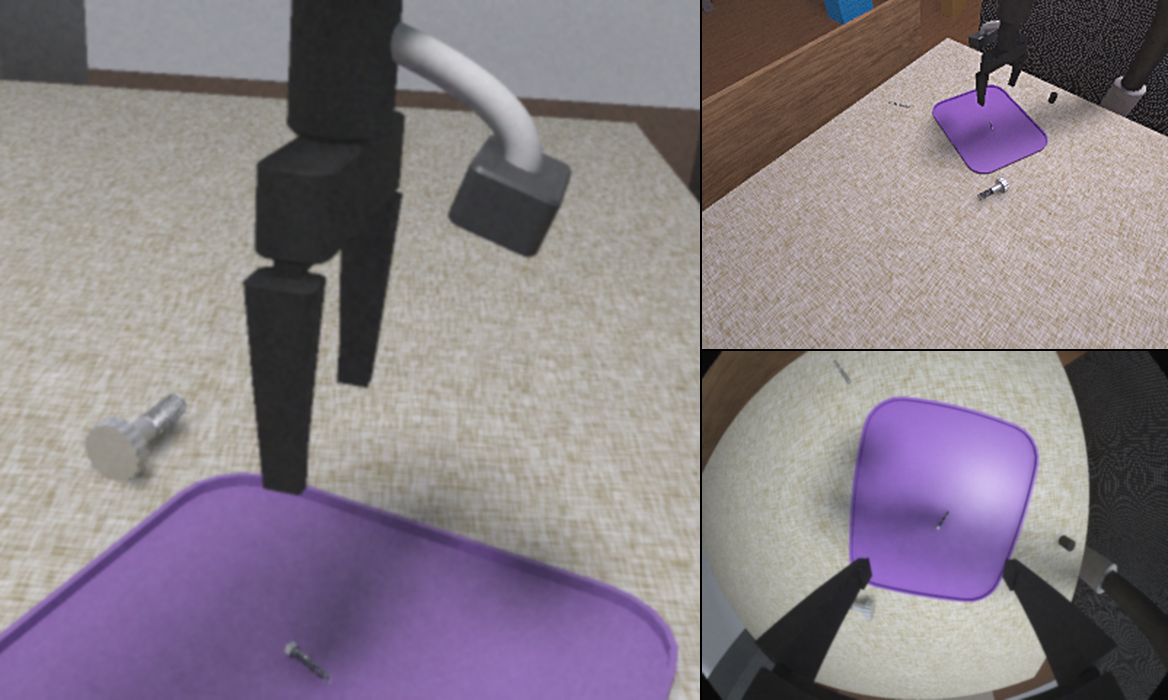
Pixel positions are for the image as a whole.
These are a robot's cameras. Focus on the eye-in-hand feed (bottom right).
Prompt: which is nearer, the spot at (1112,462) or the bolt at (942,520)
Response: The bolt at (942,520)

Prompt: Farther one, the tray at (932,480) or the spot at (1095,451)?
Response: The spot at (1095,451)

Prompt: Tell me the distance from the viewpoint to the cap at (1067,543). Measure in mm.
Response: 222 millimetres

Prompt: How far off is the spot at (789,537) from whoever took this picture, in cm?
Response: 23.8 centimetres

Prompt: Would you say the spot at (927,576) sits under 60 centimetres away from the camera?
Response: Yep

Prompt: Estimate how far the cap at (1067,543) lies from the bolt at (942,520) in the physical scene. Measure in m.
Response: 0.211 metres

